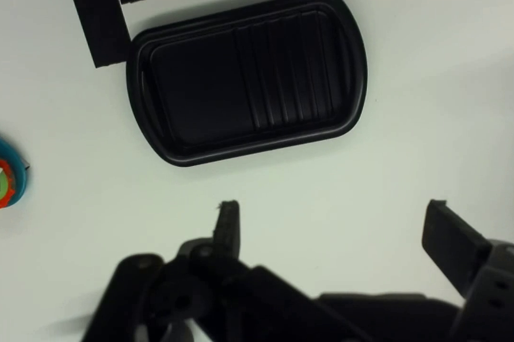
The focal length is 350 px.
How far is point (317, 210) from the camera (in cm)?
44.1
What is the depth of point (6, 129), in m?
0.428
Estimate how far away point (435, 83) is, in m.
0.395
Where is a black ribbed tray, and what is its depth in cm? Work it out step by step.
Pixel: (247, 81)
Edge pixels: (130, 103), (365, 56)
Size in the image = sqrt((365 - 130)^2 + (103 - 56)^2) = 240 px
True size: about 25.7 cm
Depth = focal length * true size / size in the image = 350 * 25.7 / 240 = 37.5 cm
